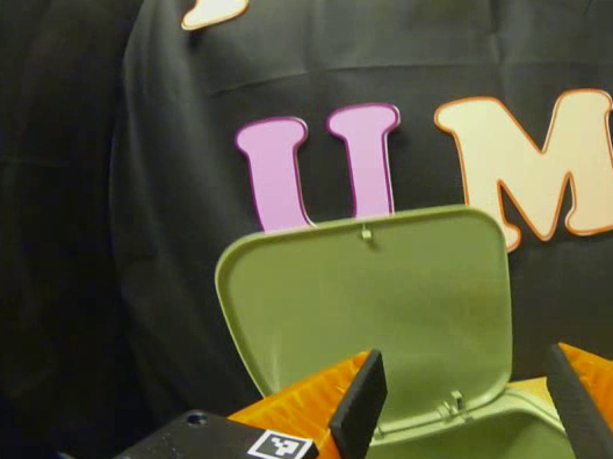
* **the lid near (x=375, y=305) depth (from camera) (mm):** 207
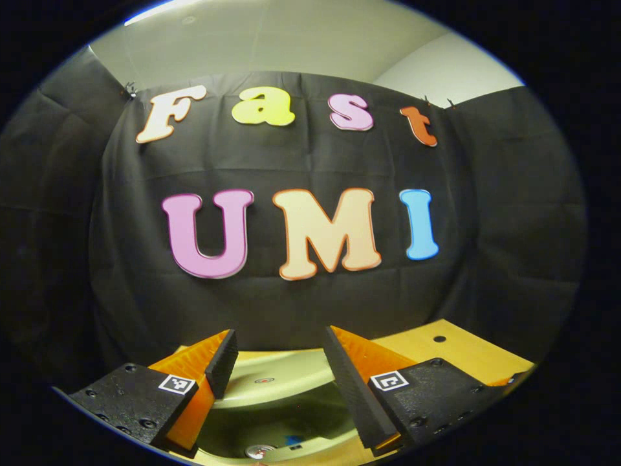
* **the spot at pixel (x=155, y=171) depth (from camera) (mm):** 513
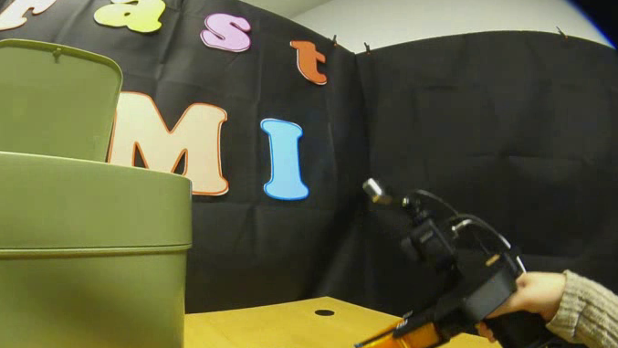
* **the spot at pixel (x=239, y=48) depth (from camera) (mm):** 897
